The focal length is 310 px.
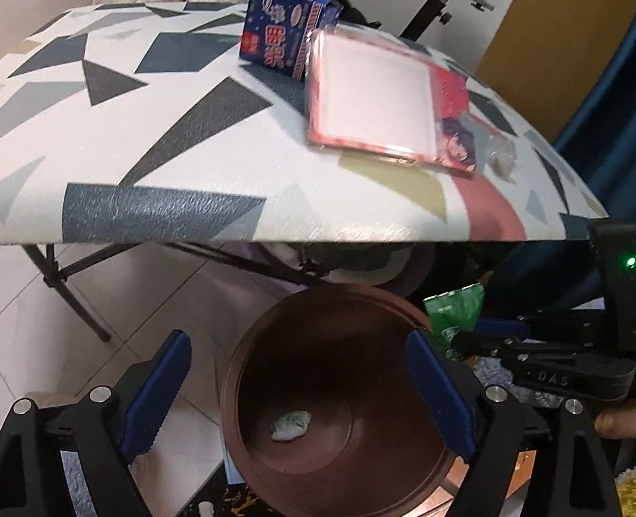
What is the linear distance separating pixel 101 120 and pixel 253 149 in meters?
0.118

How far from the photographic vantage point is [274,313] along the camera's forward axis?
29.2 cm

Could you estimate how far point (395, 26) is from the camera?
106.1 centimetres

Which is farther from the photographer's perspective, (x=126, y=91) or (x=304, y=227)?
(x=126, y=91)

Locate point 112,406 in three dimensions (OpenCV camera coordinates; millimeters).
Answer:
(-55, 41, 63)

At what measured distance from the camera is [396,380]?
1.331 ft

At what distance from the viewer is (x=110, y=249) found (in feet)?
1.013

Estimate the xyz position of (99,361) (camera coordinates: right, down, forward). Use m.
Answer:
(-0.431, 0.212, 0.479)

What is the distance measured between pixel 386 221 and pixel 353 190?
0.028 metres

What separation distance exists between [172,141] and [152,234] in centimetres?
6.9

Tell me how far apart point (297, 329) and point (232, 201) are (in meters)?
0.263

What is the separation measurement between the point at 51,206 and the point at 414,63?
285 millimetres

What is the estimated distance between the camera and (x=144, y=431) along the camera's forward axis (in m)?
0.066

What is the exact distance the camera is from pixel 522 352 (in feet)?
0.505

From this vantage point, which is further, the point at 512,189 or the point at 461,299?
the point at 512,189

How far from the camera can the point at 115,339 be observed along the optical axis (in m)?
0.516

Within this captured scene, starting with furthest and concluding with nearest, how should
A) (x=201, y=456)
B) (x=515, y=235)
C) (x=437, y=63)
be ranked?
(x=437, y=63)
(x=201, y=456)
(x=515, y=235)

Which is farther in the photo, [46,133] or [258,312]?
[258,312]

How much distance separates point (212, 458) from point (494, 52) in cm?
111.0

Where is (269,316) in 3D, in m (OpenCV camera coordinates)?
(-0.046, 0.055, 0.289)

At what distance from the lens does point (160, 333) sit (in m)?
0.556

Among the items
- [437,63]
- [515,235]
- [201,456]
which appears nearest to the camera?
[515,235]

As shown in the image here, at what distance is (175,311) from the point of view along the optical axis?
59.1cm
